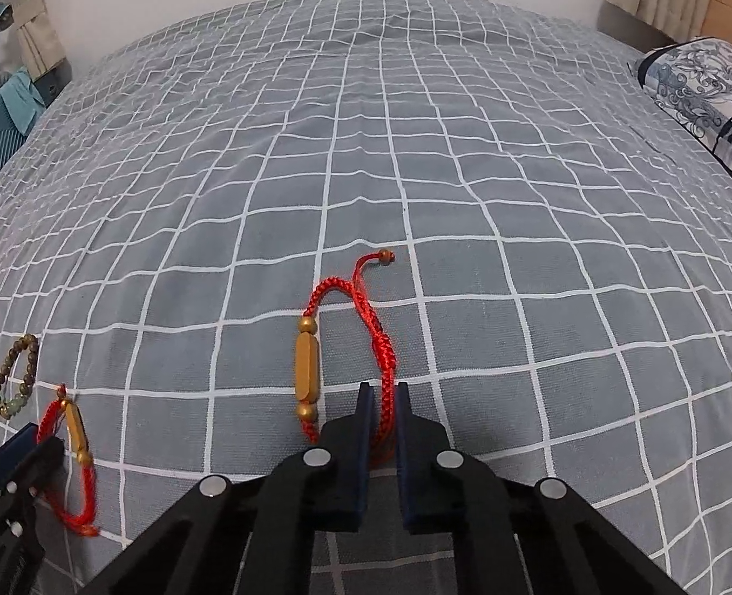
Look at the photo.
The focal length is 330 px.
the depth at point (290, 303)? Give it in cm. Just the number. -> 15.3
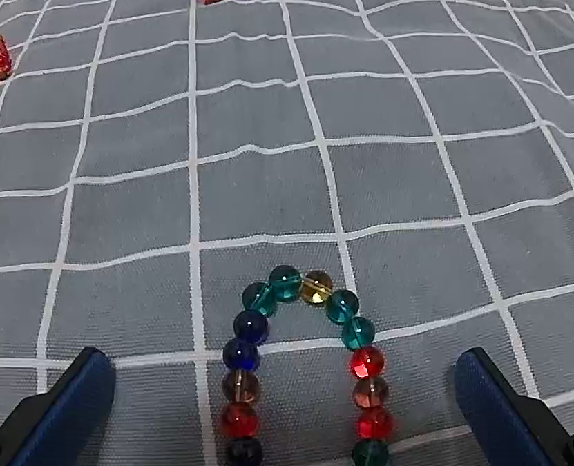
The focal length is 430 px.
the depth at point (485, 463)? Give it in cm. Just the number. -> 9.6
